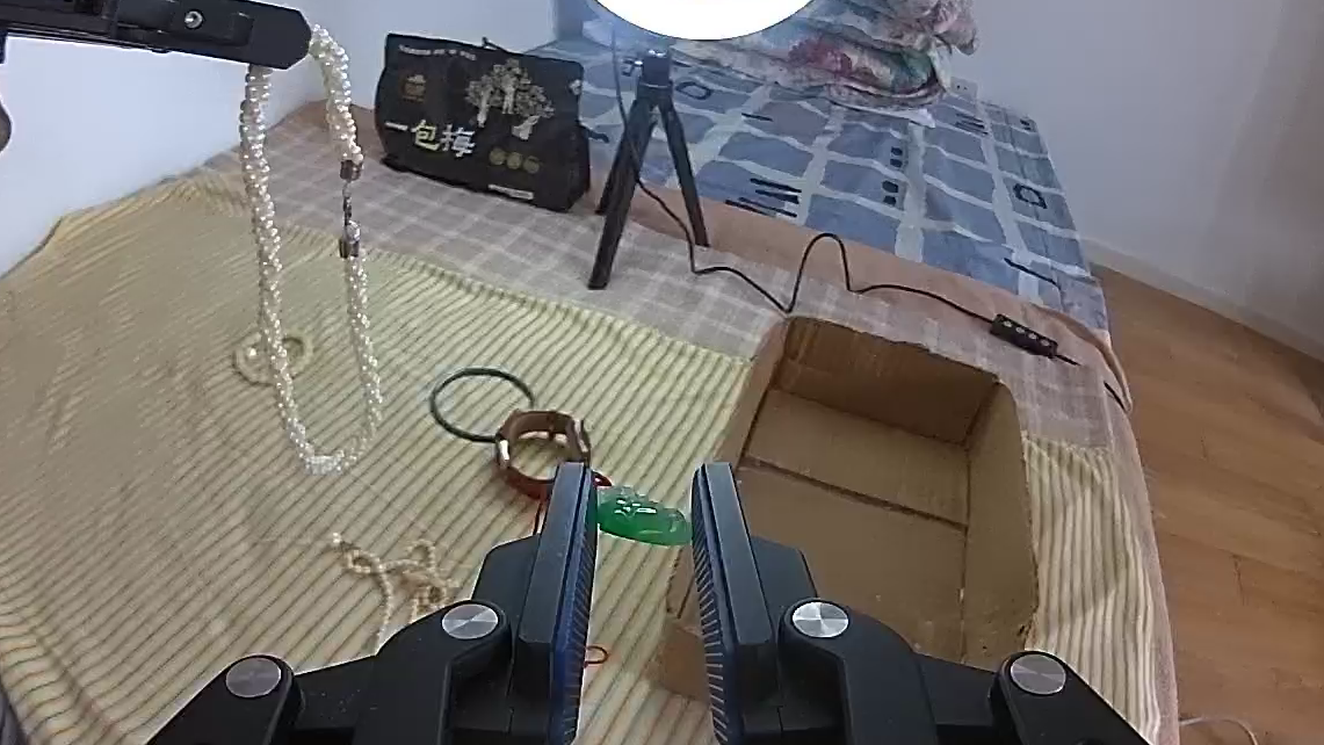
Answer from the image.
**Relative position in the image: is the black bag located at column 474, row 117 right or left of the brown cardboard box located at column 874, row 453?**
left

**The black bag located at column 474, row 117 doesn't move, so does the brown cardboard box located at column 874, row 453 have to travel farther from the camera or closer to the camera to get to it?**
farther

**Based on the image, is the black bag located at column 474, row 117 less than 30 cm across? Yes or no?**
yes

**The black bag located at column 474, row 117 won't move. To reach it, does the brown cardboard box located at column 874, row 453 go up or down in the image?**
up

